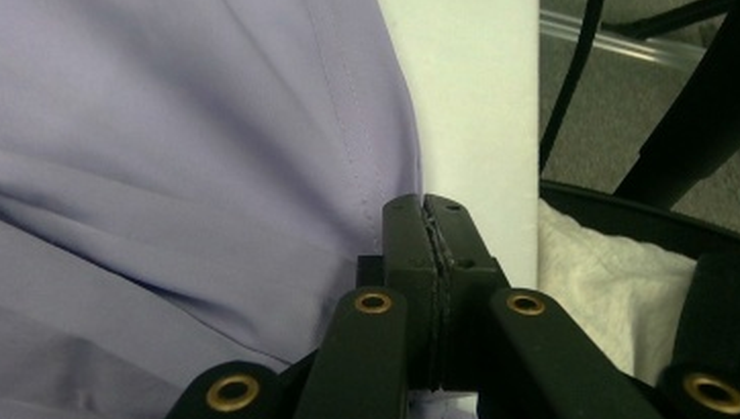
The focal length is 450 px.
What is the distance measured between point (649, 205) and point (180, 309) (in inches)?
14.42

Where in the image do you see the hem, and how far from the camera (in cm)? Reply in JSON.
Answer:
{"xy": [385, 135], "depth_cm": 12.3}

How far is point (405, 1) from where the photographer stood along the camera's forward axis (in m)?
0.162

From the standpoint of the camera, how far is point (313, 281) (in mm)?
108

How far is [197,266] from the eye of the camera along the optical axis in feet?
0.346

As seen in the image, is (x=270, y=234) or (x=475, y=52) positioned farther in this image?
(x=475, y=52)

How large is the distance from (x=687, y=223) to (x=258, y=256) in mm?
364

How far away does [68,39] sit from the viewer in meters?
0.132

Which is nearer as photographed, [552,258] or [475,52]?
[475,52]

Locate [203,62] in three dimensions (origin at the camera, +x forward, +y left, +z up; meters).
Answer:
(0.128, 0.048, 0.042)

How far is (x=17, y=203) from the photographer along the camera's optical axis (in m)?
0.107

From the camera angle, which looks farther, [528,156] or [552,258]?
[552,258]

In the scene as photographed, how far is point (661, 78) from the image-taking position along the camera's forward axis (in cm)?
106.4

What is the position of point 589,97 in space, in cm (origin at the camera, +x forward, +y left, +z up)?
(101.7, -51.4, 26.3)

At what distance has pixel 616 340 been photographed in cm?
18.2

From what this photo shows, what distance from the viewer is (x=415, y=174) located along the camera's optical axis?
114mm

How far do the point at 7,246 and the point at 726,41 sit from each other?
1.153 feet

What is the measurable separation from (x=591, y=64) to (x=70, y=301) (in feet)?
3.931
